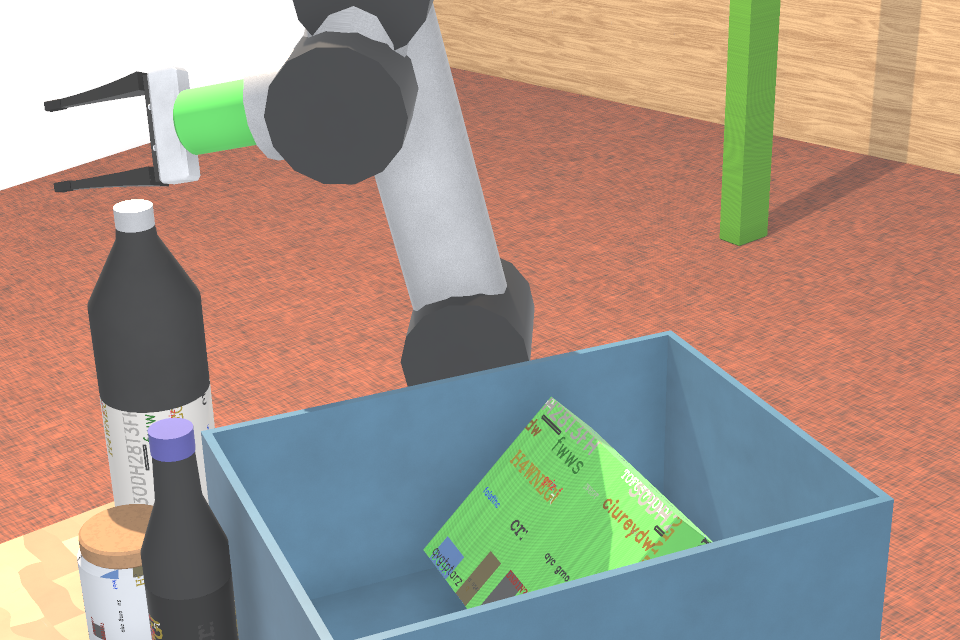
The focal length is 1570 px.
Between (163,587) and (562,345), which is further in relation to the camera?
(562,345)

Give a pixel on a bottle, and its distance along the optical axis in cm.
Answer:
[184, 546], 105.5 cm

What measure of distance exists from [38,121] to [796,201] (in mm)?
1989

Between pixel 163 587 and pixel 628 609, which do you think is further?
pixel 163 587

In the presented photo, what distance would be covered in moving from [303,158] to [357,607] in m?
0.356

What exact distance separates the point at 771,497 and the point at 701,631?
7.58 inches

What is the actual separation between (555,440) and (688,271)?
7.741 ft

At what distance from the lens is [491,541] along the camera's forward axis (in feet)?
3.931

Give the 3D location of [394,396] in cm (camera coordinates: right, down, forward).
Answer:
(-6.6, 5.9, 121.5)

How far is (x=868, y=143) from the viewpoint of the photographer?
13.820 ft

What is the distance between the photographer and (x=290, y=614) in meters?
0.994

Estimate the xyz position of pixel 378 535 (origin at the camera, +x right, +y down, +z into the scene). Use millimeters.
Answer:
(-81, 173, 1259)

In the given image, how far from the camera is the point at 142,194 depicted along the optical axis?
4073 mm

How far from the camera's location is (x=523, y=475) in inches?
47.82

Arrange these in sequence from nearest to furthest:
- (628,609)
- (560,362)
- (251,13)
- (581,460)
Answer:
(628,609) → (581,460) → (560,362) → (251,13)

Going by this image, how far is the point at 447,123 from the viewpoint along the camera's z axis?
1282 mm

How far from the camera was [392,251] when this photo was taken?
3675mm

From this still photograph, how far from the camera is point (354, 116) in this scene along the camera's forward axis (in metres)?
1.190
